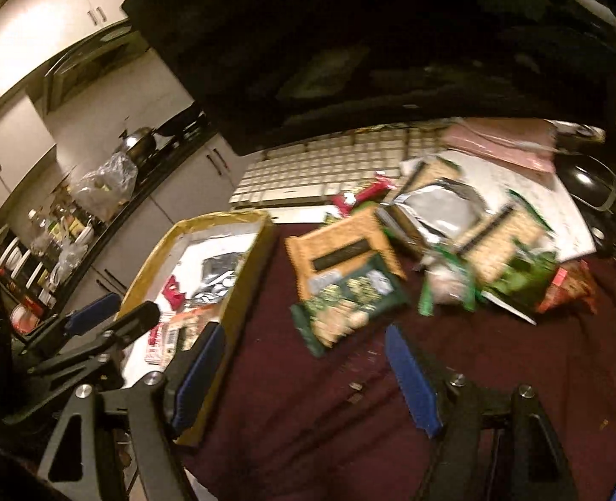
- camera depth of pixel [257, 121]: 41.6 centimetres
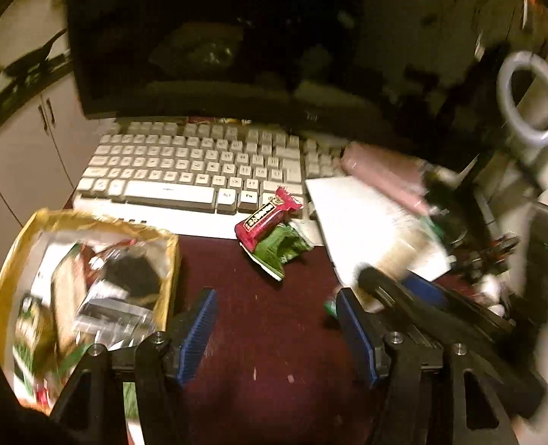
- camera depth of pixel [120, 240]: 18.3 centimetres
